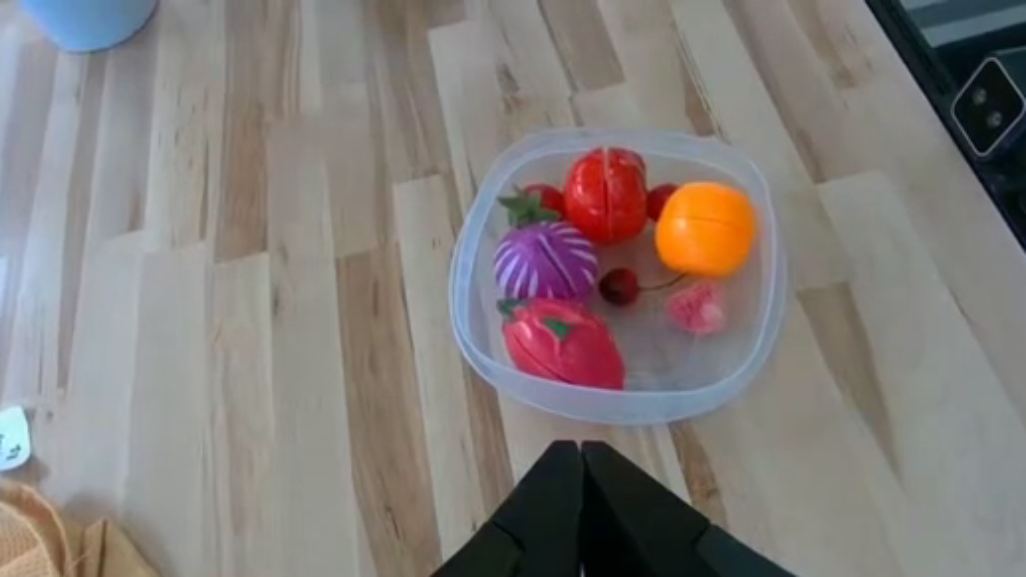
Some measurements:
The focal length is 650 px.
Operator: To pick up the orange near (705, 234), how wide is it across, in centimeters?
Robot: 5.2 centimeters
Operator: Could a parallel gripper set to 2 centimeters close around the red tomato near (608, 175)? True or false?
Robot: False
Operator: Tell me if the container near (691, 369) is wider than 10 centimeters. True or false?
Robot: True
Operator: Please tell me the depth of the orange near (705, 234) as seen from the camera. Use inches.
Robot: 13.3 inches
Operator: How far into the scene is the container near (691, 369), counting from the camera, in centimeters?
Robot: 35.8 centimeters
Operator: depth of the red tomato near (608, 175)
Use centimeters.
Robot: 35.5 centimeters
